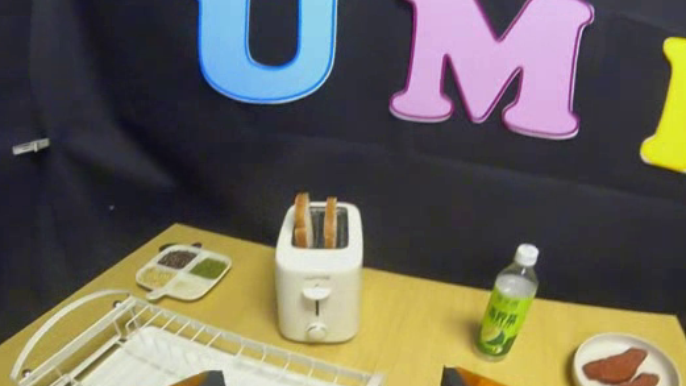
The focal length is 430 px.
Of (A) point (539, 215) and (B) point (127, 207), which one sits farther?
(B) point (127, 207)

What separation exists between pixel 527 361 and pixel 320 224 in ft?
1.337

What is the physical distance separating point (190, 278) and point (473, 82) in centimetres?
64.3

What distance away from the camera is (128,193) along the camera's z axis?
961 mm

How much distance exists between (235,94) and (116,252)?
1.852 feet

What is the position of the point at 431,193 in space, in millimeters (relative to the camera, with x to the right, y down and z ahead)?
(167, -1, 807)

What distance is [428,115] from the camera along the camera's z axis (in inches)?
29.68

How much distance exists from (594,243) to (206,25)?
926 millimetres

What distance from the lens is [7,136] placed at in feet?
2.501

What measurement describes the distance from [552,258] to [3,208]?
1210mm

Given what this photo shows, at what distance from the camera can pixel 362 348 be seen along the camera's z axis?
60.4cm

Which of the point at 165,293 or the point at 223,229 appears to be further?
the point at 223,229

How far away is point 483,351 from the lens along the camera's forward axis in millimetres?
577

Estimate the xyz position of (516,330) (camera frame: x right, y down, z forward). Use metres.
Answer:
(0.251, 0.223, 0.556)

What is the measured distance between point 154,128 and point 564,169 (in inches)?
33.63

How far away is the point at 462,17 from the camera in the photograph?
0.673 metres

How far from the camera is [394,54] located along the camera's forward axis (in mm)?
725

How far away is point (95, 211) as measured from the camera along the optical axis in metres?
0.950

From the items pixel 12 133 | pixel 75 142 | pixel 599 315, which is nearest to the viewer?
pixel 599 315

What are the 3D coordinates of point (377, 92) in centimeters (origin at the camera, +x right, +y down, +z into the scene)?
(6.2, -20.7, 75.9)

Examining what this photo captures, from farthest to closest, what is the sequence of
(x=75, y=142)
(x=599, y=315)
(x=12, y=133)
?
(x=75, y=142) → (x=12, y=133) → (x=599, y=315)

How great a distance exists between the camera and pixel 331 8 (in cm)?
71.5
